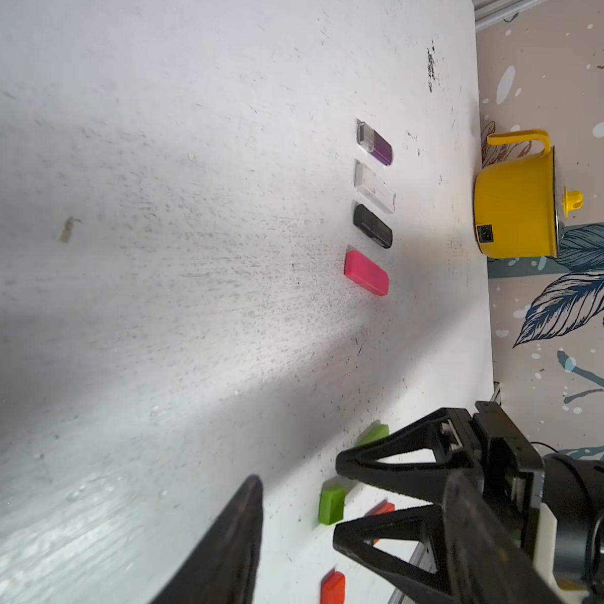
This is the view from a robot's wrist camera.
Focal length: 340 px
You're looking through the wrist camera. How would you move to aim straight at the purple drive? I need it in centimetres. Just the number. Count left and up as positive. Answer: (-1.7, +6.7)
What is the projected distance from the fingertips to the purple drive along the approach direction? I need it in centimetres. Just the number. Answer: 23.4
